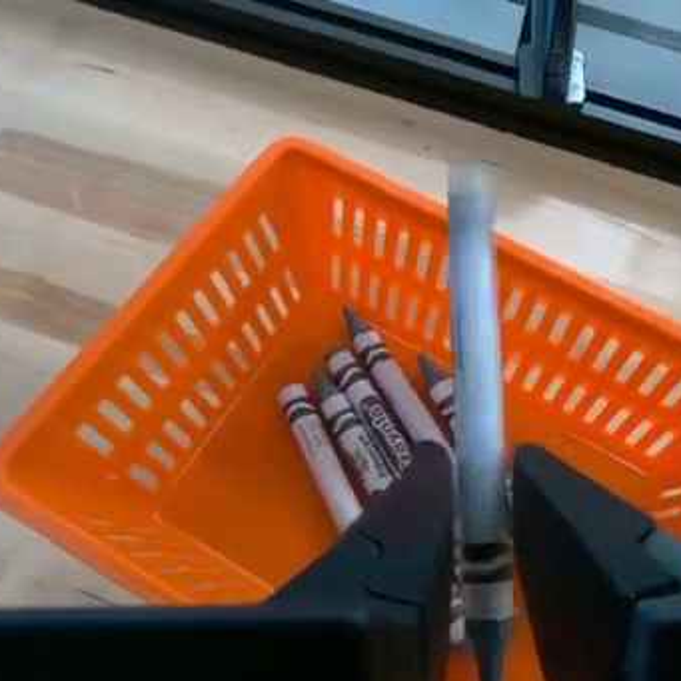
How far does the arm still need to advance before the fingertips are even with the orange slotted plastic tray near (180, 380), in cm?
about 6.4 centimetres
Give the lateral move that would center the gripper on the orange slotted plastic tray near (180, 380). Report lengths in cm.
left: 7.8 centimetres
